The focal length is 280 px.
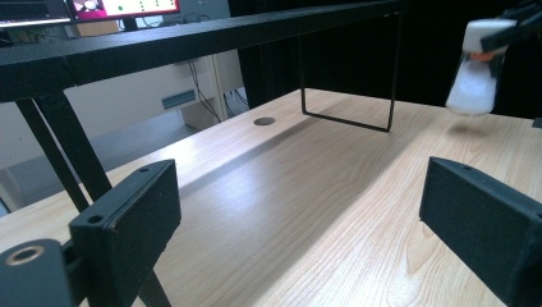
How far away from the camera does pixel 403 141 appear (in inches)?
22.66

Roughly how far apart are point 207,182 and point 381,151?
1.129 feet

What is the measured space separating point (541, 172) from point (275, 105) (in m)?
0.631

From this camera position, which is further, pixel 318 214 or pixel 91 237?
pixel 318 214

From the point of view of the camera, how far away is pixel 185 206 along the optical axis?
46.0 centimetres

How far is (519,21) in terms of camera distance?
0.463 metres

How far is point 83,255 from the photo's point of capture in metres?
0.059

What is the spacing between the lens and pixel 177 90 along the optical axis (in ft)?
5.792

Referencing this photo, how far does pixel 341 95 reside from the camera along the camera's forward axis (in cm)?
89.2

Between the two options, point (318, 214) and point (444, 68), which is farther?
point (444, 68)

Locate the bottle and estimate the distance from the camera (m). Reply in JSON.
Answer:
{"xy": [476, 70], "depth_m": 0.515}

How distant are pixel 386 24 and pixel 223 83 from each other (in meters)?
1.216

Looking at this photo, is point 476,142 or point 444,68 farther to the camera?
point 444,68

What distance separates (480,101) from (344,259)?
0.428 m

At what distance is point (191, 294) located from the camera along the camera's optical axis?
1.028ft

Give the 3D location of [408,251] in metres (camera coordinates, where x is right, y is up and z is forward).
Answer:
(0.165, -0.118, 0.333)

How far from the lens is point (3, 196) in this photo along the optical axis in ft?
4.643

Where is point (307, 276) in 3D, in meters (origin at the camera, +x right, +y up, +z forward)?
(0.042, -0.141, 0.317)
